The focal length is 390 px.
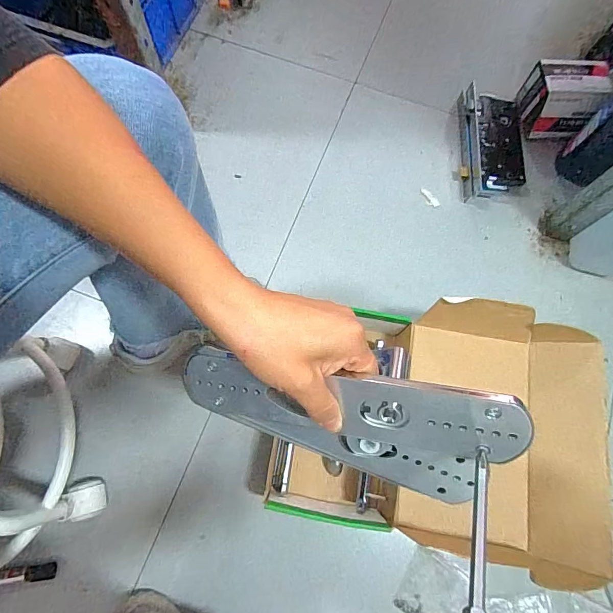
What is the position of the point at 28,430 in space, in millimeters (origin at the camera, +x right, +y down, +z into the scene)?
(-415, 186, 588)

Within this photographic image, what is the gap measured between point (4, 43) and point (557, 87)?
0.84 metres

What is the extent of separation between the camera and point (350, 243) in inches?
28.18

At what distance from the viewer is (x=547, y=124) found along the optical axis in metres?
0.73

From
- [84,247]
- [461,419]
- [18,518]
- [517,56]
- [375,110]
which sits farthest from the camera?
[517,56]

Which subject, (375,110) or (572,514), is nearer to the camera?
(572,514)

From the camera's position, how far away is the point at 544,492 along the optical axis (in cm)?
49.8

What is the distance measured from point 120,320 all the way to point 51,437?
0.906ft

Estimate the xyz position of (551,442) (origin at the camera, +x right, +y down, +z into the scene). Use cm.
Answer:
(31.8, 17.7, 51.2)

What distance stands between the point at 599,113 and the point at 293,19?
632mm

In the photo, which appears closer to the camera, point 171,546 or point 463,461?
point 463,461

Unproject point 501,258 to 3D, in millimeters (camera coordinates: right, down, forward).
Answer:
(341, -85, 690)

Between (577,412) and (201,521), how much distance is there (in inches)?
21.17

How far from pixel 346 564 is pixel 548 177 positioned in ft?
2.46

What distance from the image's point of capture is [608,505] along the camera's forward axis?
1.525ft

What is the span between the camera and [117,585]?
0.55 m

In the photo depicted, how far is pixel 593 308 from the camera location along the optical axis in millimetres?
664

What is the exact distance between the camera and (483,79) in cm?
118.8

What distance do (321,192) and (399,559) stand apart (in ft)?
2.01

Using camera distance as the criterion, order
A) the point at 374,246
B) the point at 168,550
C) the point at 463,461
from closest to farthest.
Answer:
the point at 463,461 < the point at 168,550 < the point at 374,246

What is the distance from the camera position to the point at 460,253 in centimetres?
69.2

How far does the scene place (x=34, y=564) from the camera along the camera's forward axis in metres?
0.54
